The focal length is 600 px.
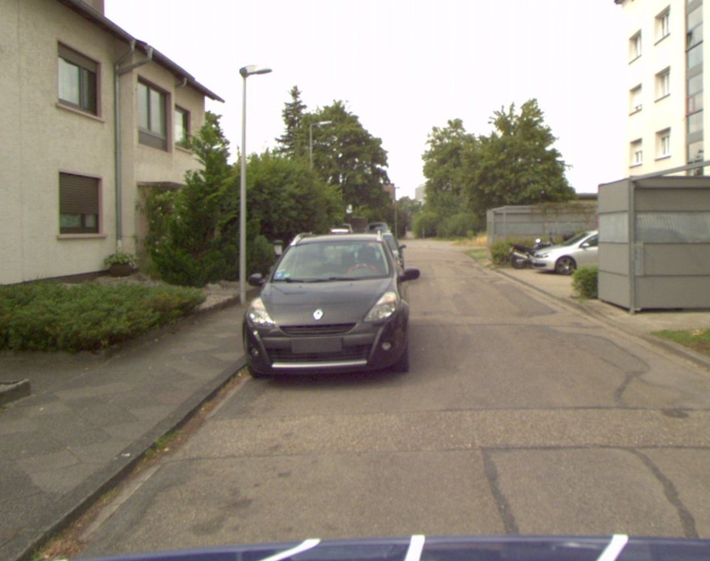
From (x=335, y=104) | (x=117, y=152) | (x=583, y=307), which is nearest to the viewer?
(x=583, y=307)

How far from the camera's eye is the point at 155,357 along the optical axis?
799 cm

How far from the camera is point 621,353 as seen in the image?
7.73 metres

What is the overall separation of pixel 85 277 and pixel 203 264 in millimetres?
3477

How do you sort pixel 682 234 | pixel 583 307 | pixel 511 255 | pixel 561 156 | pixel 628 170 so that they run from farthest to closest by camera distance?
pixel 628 170 → pixel 561 156 → pixel 511 255 → pixel 583 307 → pixel 682 234

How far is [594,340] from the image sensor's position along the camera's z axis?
8596 mm

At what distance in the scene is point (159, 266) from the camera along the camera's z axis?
12762 millimetres

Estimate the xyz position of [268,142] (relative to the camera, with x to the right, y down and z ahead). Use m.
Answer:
(-3.33, -5.72, 24.86)

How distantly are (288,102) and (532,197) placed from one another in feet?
87.2

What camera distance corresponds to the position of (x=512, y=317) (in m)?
10.8

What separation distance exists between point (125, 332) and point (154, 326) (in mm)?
528

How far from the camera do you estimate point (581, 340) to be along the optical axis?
8655mm

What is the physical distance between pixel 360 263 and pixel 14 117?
799 cm

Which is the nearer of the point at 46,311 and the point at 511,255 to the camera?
the point at 46,311

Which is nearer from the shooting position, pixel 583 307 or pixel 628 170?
pixel 583 307

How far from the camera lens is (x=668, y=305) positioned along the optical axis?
954 centimetres

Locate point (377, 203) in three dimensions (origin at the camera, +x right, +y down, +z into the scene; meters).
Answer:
(2.23, -6.24, 47.47)

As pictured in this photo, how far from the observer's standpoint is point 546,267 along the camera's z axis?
19.1m

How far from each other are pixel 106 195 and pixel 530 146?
20.2 m

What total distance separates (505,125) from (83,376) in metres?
26.5

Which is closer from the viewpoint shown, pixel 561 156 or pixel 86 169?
pixel 86 169

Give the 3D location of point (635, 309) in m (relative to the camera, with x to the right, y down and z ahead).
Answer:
(4.74, 0.49, 9.54)

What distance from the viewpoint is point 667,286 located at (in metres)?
9.51
